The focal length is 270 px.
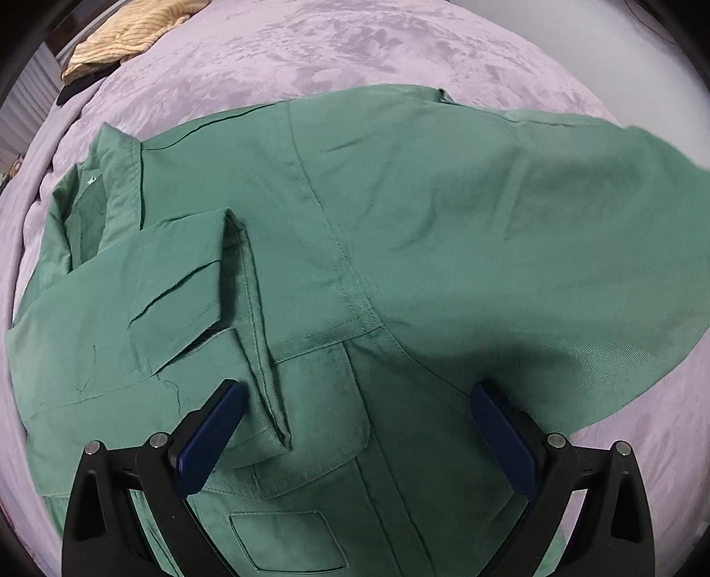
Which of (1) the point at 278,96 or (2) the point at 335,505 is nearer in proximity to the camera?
(2) the point at 335,505

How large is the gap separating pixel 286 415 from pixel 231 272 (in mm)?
74

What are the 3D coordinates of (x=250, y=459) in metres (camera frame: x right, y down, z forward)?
(-0.049, 0.072, 0.106)

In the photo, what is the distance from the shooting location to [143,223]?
14.3 centimetres

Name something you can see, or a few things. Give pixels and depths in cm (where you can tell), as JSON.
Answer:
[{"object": "lilac bedspread", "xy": [337, 48]}, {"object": "yellow knitted garment", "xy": [129, 35]}, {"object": "chest pocket", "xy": [289, 543]}, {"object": "green short-sleeved shirt", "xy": [364, 231], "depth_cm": 12.8}]

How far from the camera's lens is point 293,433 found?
0.372ft

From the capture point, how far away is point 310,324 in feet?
0.403

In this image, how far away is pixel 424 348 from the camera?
0.117 metres

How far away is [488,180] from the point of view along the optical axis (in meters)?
0.114

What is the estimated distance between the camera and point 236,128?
14.7 centimetres

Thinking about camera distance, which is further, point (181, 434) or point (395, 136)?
point (395, 136)

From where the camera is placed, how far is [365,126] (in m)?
0.130

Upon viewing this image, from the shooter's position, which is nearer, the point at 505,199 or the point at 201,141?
the point at 505,199

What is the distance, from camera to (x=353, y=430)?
11.3 centimetres

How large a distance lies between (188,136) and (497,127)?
21.3cm

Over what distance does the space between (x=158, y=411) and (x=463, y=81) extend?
310mm

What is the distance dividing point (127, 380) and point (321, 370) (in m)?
0.124

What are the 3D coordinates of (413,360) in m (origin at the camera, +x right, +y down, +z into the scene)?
(0.026, 0.026, 0.120)
